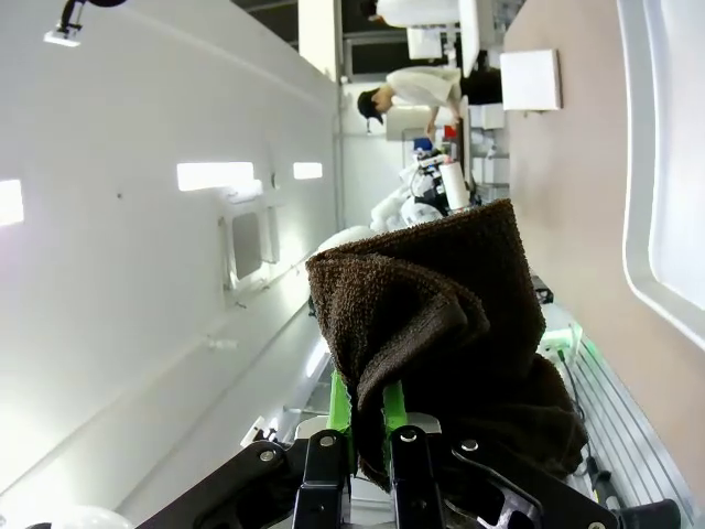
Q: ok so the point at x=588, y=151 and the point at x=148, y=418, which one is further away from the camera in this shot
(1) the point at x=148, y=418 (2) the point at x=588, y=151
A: 1
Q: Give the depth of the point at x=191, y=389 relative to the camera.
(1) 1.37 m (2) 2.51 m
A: 2
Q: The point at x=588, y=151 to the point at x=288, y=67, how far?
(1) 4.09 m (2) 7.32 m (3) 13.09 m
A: 1
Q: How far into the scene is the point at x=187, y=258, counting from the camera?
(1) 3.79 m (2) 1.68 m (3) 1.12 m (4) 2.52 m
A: 4
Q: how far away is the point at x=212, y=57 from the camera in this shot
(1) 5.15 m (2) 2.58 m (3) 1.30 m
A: 2
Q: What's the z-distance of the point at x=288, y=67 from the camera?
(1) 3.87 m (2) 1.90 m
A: 1
